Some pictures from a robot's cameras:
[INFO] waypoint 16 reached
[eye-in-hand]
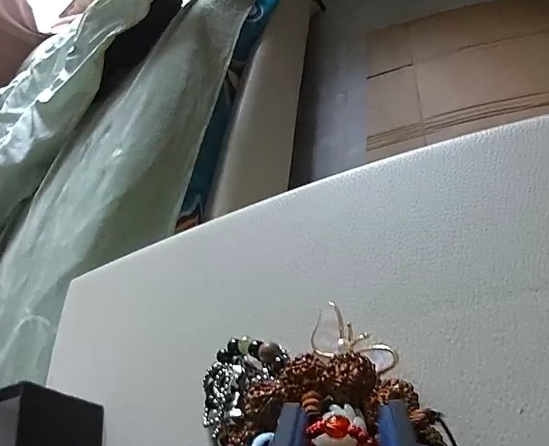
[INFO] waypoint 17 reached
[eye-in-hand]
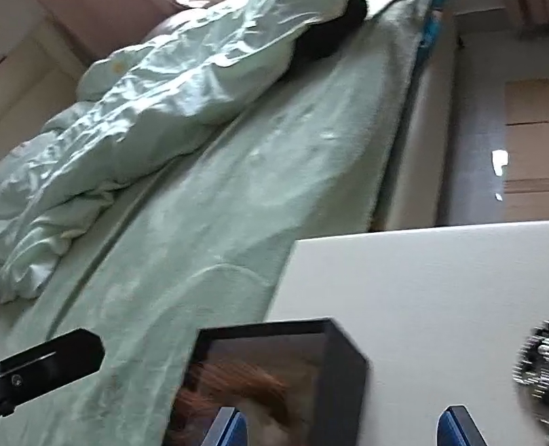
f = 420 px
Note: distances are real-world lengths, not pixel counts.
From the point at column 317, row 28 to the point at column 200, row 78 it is 8.6 inches.
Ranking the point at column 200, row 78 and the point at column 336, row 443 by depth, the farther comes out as the point at column 200, row 78.
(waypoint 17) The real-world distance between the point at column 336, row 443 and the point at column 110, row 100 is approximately 45.6 inches.
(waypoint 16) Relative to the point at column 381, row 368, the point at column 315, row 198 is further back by 2.8 inches.
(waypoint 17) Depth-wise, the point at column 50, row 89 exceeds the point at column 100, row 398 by 65.8 inches.
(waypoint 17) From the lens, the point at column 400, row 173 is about 25.0 inches away.
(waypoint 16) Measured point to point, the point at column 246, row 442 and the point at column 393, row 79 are 37.9 inches apart.
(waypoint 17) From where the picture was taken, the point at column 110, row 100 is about 44.0 inches away.
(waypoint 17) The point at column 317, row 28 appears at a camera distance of 26.3 inches.
